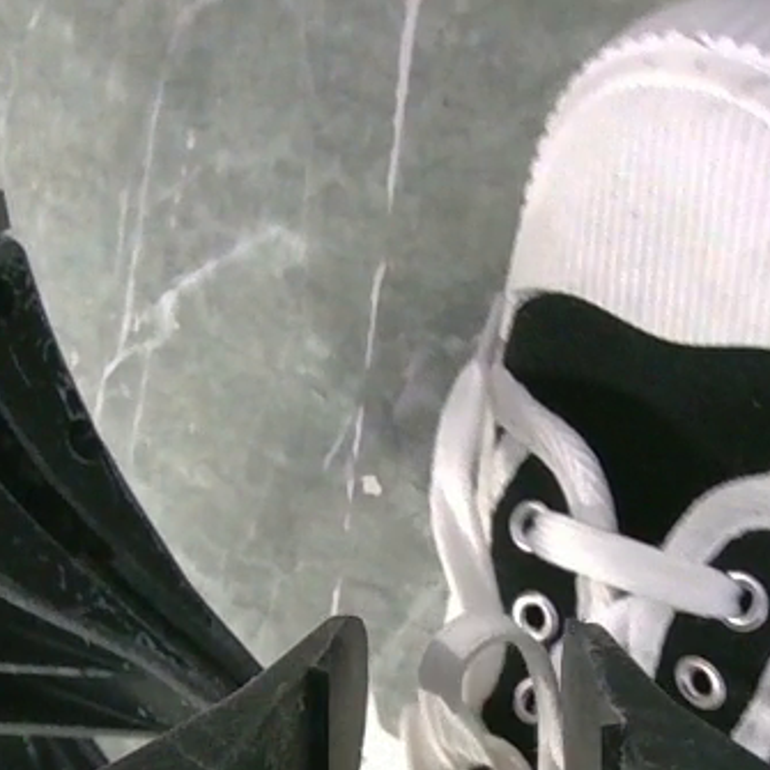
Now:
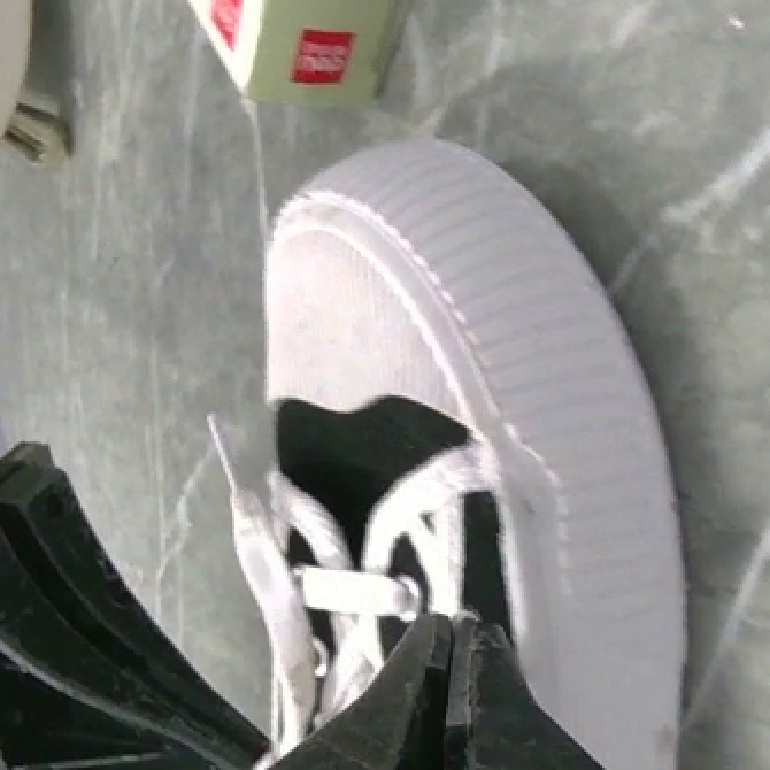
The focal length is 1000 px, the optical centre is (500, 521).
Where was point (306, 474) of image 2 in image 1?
[553, 388]
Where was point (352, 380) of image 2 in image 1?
[714, 311]
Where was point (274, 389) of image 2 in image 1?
[536, 276]
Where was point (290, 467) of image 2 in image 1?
[525, 373]
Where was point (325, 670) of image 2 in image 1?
[550, 634]
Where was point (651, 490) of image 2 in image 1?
out of view
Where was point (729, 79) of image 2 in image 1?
out of view
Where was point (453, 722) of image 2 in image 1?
on the gripper
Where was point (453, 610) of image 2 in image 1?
out of view
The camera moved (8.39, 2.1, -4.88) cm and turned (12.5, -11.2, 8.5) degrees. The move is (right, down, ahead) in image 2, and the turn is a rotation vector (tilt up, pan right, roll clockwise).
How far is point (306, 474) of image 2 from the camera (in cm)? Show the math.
Same point in image 1: (553, 388)
Lens distortion: small
With the camera's turn undone = (553, 388) rotated by (-12.5, 11.2, -8.5) degrees = (748, 585)
Parallax in x = 748 - 306 = 442 px
Pixels from centre = 748 - 500 = 248 px
Depth = (focal length * move right - pixels from centre * move ahead) / parallax = (1000 * 8.39 - 248 * (-4.88)) / 442 = (8390 - (-1210.24)) / 442 = 9600.24 / 442 = 21.7 cm
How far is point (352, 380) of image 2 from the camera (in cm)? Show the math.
Same point in image 1: (714, 311)
Lens distortion: small
With the camera's turn undone = (714, 311) rotated by (-12.5, 11.2, -8.5) degrees = (902, 481)
Parallax in x = 902 - 352 = 550 px
Pixels from centre = 902 - 500 = 402 px
Depth = (focal length * move right - pixels from centre * move ahead) / parallax = (1000 * 8.39 - 402 * (-4.88)) / 550 = (8390 - (-1961.76)) / 550 = 10351.76 / 550 = 18.8 cm
